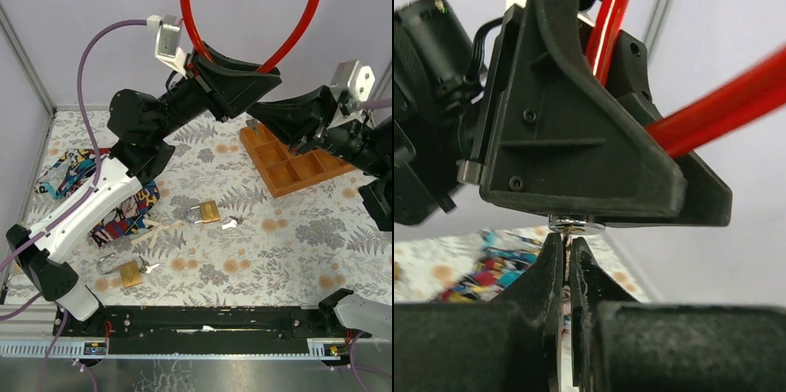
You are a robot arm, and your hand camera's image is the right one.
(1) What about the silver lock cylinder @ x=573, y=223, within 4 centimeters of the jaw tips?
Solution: yes
